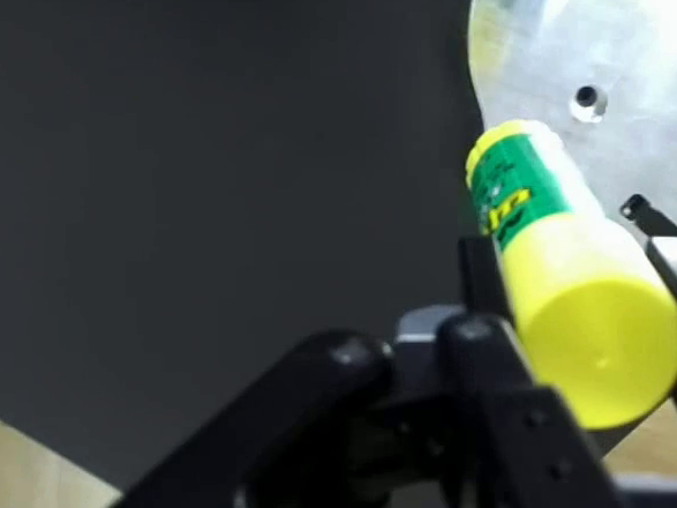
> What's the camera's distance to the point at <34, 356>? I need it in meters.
It's 0.436 meters away.
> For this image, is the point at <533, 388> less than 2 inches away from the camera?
No.
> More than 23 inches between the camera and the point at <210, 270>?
No.
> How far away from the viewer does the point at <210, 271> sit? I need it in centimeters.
Its depth is about 40.4 centimeters.
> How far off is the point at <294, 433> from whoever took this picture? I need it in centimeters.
About 10.3 centimeters from the camera.
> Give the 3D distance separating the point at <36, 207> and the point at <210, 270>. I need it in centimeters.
It's about 8.2 centimeters.
